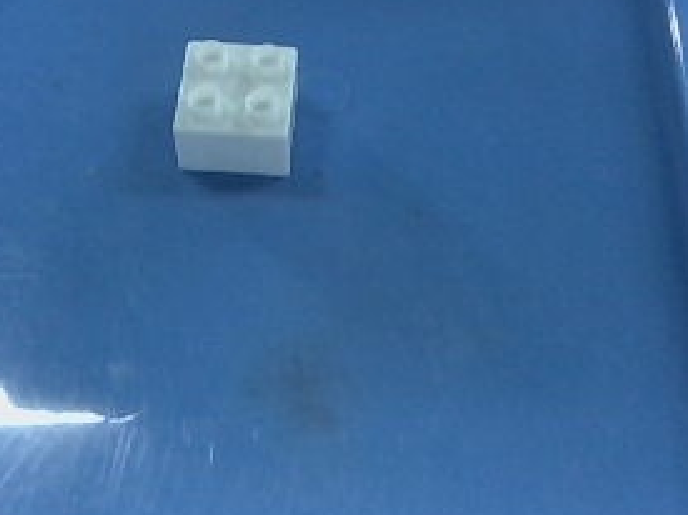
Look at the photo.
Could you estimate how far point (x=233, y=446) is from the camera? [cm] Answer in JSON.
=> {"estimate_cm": 29}
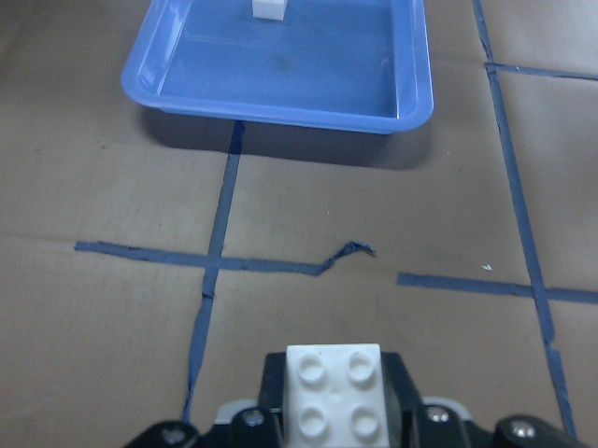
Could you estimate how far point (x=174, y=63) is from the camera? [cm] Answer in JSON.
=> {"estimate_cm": 42}
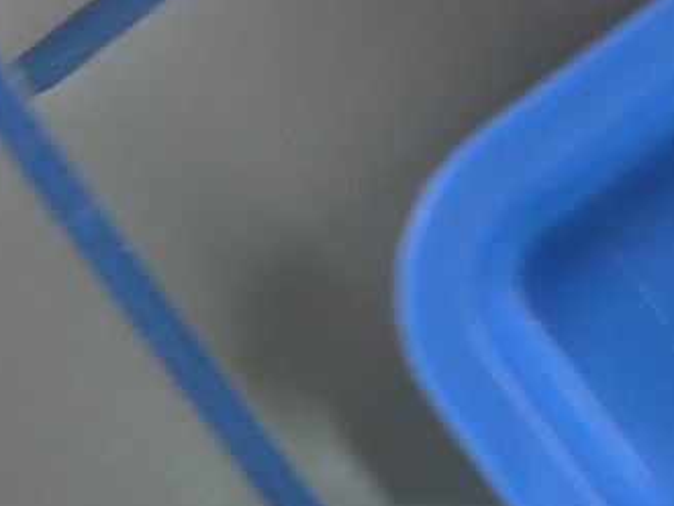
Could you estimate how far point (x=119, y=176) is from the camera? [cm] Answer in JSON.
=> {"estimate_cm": 22}
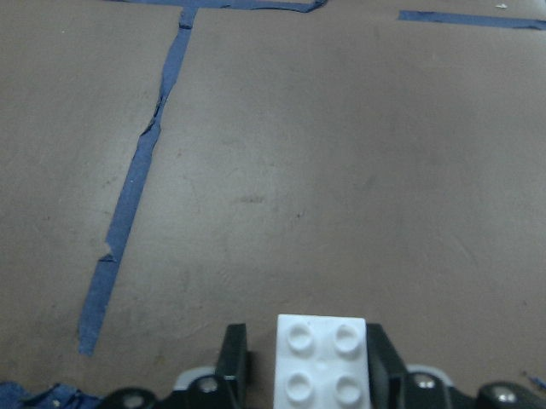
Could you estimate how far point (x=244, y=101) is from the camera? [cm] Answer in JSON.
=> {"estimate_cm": 22}
